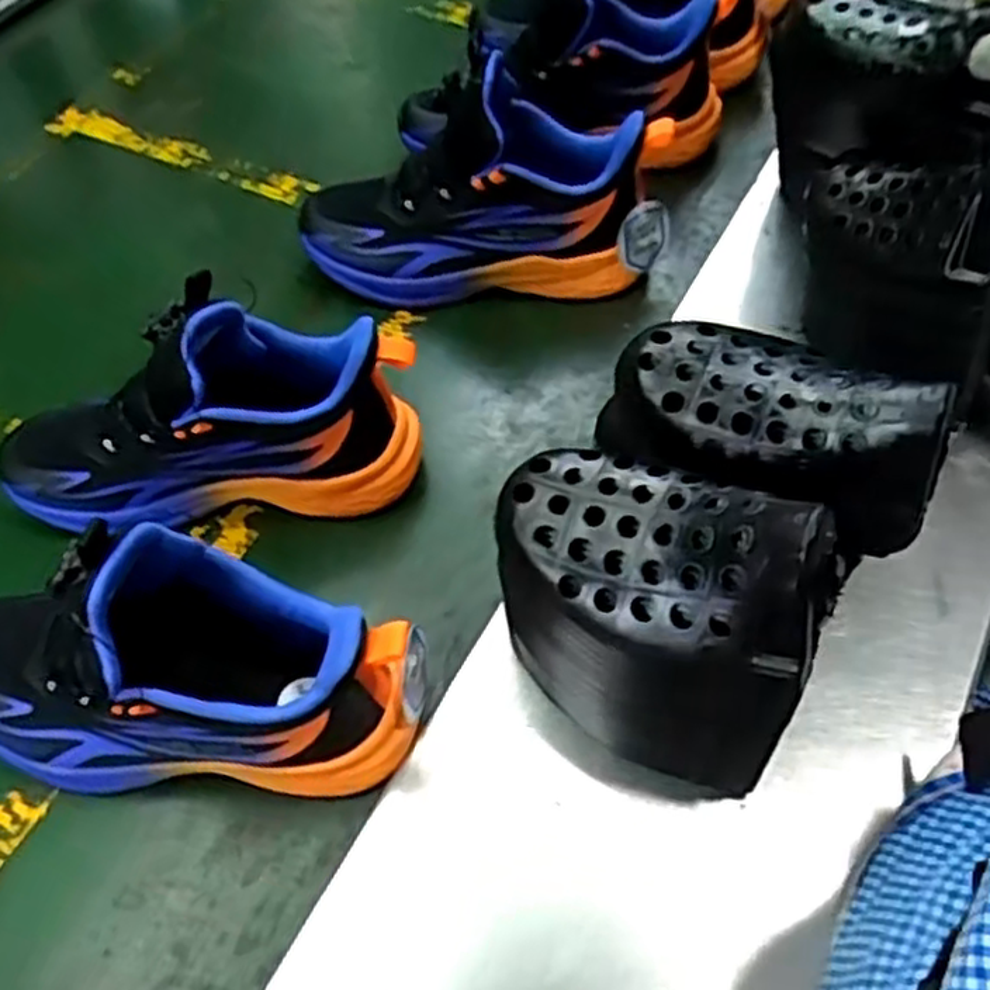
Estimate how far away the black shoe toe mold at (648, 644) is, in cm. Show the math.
Edges: (495, 539), (816, 651)
True size across the view ~ 15.7 cm
Size in the image = sqrt((816 - 495)**2 + (651 - 539)**2) = 340 px
Focal length ~ 920 px
Depth = focal length * true size / size in the image = 920 * 15.7 / 340 = 42.5 cm
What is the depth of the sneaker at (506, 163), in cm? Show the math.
Edges: (298, 216), (668, 216)
True size across the view ~ 26.2 cm
Size in the image = 668 - 298 = 370 px
Depth = focal length * true size / size in the image = 920 * 26.2 / 370 = 65.1 cm
